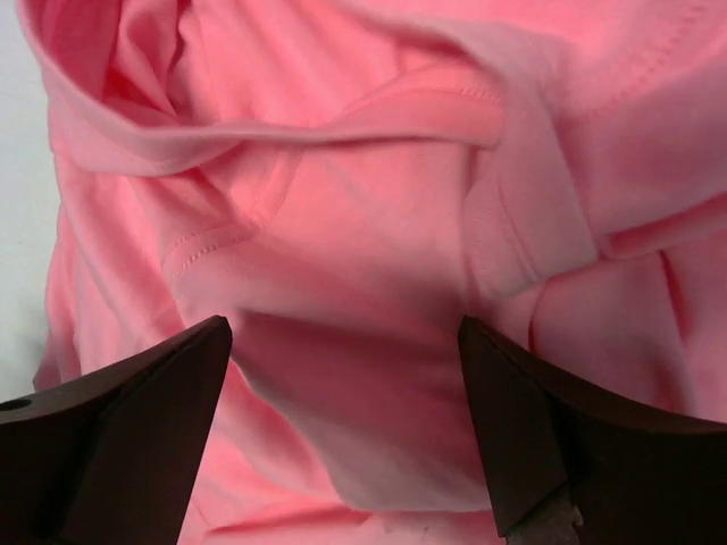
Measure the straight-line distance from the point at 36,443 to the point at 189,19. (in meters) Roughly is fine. Around 0.15 m
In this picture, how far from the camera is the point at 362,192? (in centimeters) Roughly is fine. Around 14 cm
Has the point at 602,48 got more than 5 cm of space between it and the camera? Yes
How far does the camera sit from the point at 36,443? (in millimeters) Around 62 mm
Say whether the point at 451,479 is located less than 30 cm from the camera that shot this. Yes
